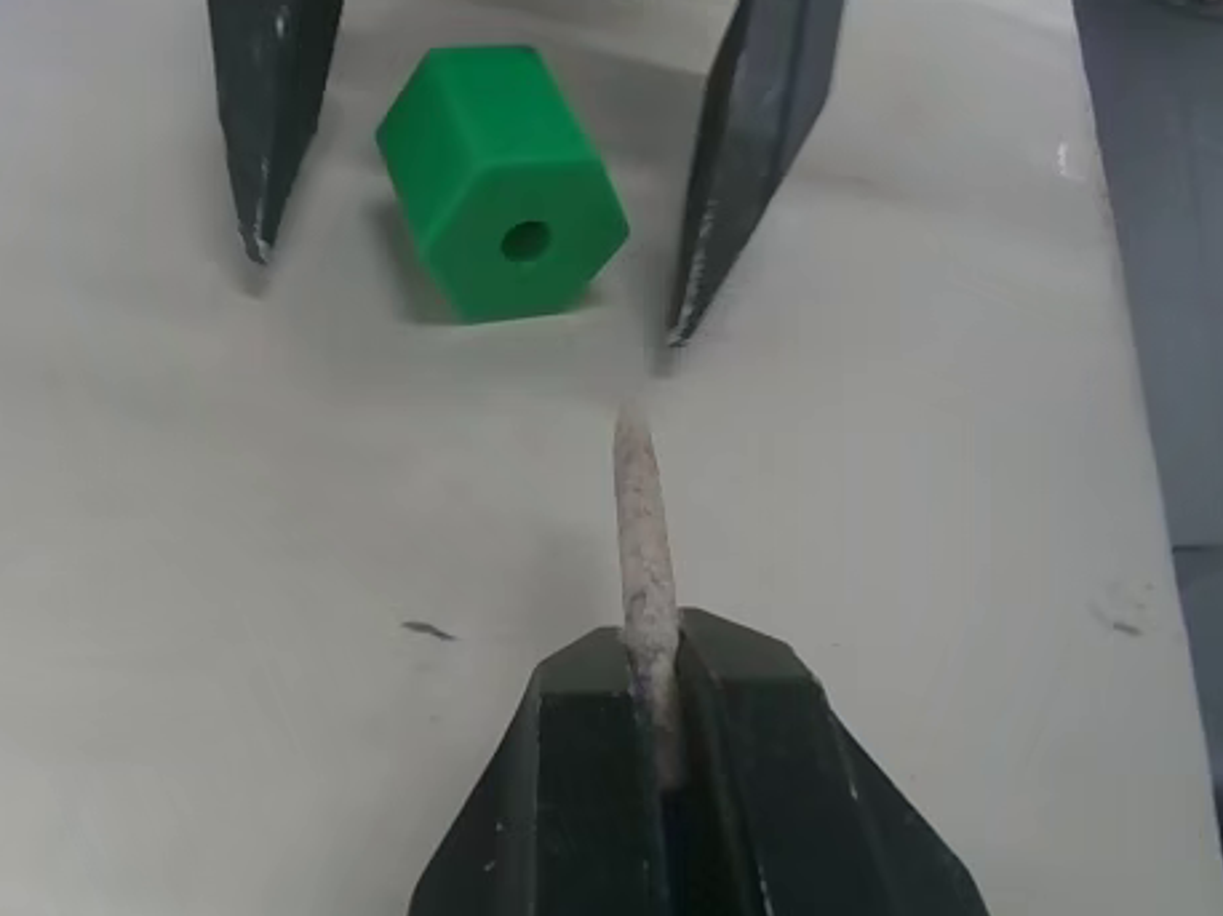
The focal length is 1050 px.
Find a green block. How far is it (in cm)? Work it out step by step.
Position in the image: (500, 185)
Edge pixels: (431, 51), (560, 309)
Size in pixels = sqrt((560 - 431)**2 + (309 - 51)**2) = 288 px
Physical size ~ 4.1 cm
Distance = focal length * physical size / size in pixels = 1050 * 4.1 / 288 = 14.9 cm
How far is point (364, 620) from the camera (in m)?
0.13
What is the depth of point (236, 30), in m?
0.15
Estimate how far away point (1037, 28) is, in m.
0.24
